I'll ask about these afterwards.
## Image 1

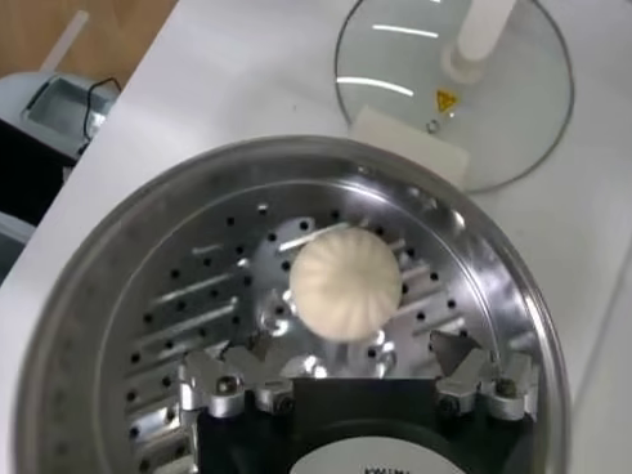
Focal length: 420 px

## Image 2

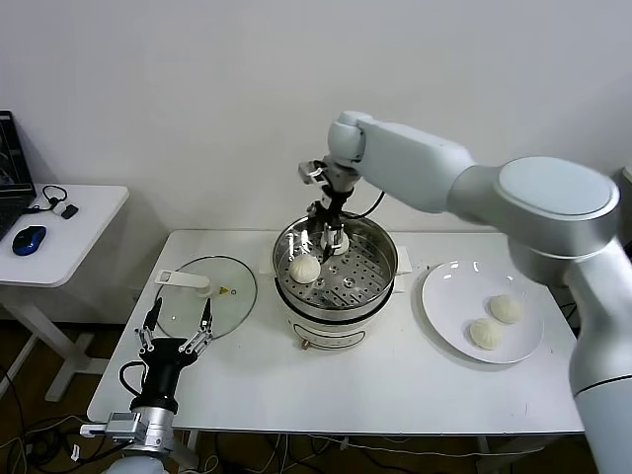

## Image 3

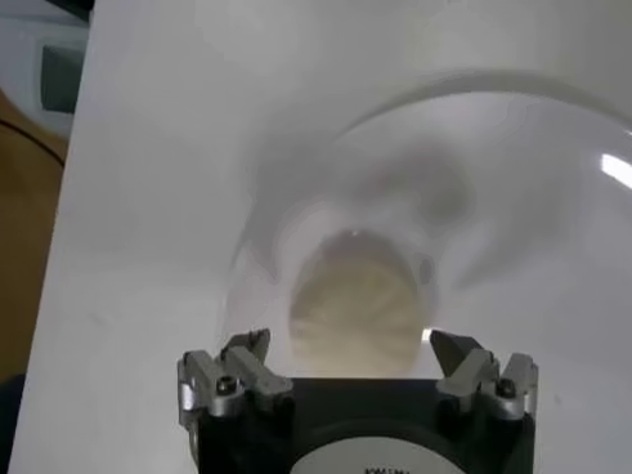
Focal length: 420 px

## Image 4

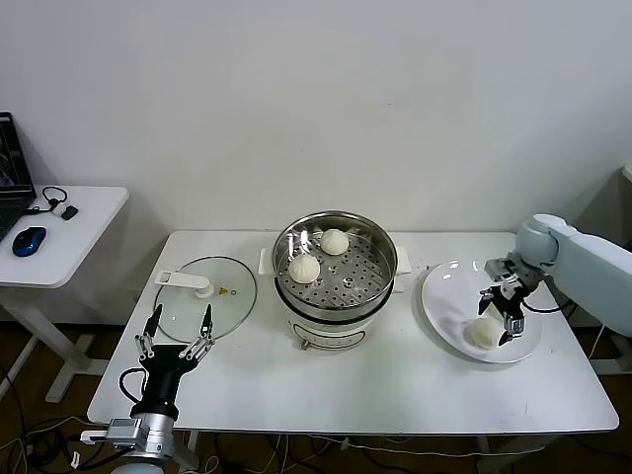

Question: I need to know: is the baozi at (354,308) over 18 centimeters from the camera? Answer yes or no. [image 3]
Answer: yes

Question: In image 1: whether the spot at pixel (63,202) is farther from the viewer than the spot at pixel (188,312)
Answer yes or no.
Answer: yes

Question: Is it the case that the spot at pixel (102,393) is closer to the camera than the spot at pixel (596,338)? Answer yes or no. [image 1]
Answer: yes

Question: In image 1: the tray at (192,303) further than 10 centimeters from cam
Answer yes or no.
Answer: yes

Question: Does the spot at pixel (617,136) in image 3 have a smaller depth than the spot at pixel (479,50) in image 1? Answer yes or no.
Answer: yes

